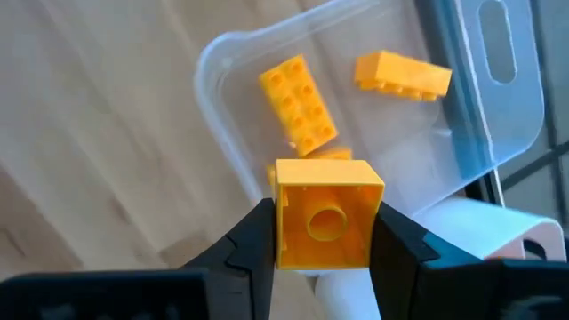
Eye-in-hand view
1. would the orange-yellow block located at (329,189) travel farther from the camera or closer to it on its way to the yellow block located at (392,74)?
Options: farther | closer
farther
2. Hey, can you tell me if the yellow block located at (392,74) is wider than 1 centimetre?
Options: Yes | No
Yes
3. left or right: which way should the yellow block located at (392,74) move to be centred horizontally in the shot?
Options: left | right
left
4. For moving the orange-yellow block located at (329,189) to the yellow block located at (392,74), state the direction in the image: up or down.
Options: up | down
up
